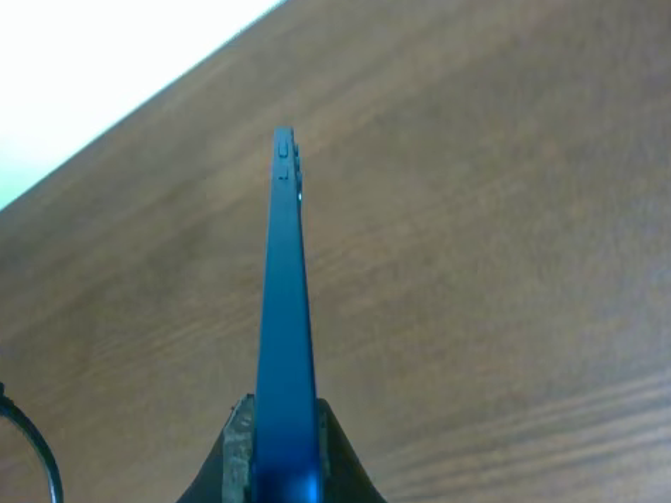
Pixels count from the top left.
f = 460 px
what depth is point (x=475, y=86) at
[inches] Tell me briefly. Along the camera's viewing axis, point (x=475, y=86) is 13.5 inches out.
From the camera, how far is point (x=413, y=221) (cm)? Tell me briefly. Point (x=413, y=221) is at a depth of 34.4 centimetres.
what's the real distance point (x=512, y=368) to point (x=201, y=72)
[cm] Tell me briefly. The estimated distance from point (x=201, y=72) to point (x=512, y=368) is 37.0 centimetres.
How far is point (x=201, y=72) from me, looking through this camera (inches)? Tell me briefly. Relative to the camera, point (x=201, y=72) sits at a depth of 17.0 inches.
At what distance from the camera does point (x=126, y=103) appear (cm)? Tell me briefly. The estimated depth of point (x=126, y=103) from the camera is 44.3 centimetres.
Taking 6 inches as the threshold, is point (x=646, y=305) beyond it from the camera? yes
